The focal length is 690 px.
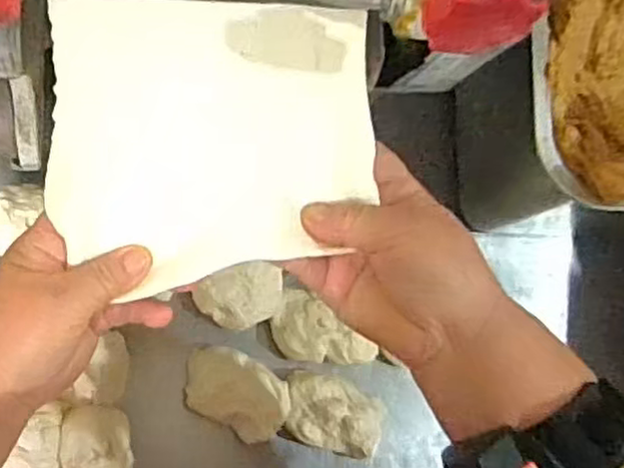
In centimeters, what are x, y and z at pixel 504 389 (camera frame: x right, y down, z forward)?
(8.9, 7.7, 35.1)

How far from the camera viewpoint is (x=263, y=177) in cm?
37.8

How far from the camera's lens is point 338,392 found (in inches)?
21.59

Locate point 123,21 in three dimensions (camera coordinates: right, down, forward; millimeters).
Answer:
(-96, -103, 354)

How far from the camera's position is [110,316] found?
36.1cm

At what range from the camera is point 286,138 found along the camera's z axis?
38.1 centimetres

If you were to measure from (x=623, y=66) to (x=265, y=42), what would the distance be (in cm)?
33.4

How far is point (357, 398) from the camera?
562 millimetres

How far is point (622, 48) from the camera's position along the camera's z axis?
606mm

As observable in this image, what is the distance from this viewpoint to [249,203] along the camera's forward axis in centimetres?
37.5

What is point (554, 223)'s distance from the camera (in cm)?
63.9

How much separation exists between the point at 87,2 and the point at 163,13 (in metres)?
0.038

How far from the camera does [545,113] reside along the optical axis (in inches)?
20.60

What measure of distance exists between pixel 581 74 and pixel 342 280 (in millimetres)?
296

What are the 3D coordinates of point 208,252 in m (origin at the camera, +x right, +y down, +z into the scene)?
(-0.056, 0.010, 0.364)

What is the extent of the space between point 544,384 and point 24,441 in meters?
0.346
